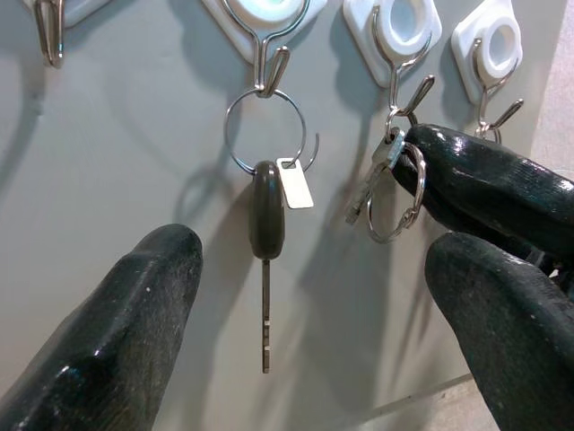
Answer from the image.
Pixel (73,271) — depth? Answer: 11.3 centimeters
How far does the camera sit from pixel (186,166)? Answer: 12.3 centimeters
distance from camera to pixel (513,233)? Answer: 12.9 centimeters
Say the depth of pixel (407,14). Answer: 14.8 centimeters
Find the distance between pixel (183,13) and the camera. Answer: 11.4 centimeters
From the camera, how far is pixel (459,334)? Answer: 8.8 centimeters
